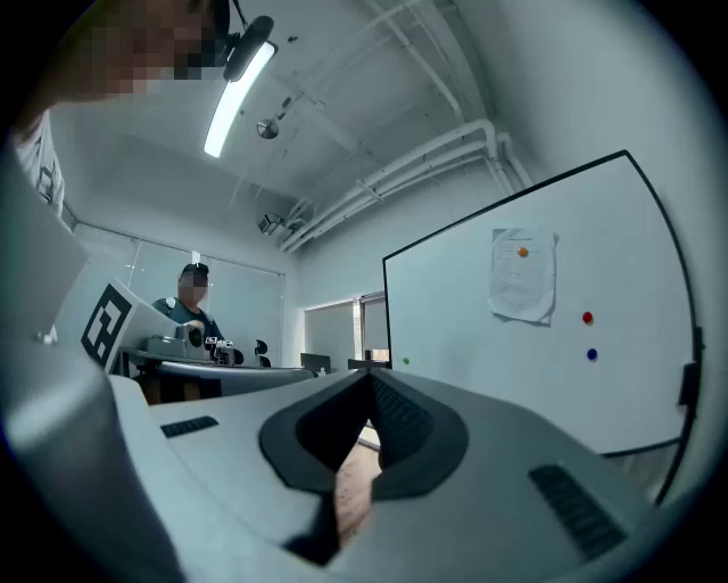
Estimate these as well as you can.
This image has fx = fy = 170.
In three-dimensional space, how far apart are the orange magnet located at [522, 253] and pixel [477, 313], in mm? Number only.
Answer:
254
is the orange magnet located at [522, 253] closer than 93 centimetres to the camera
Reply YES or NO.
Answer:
YES
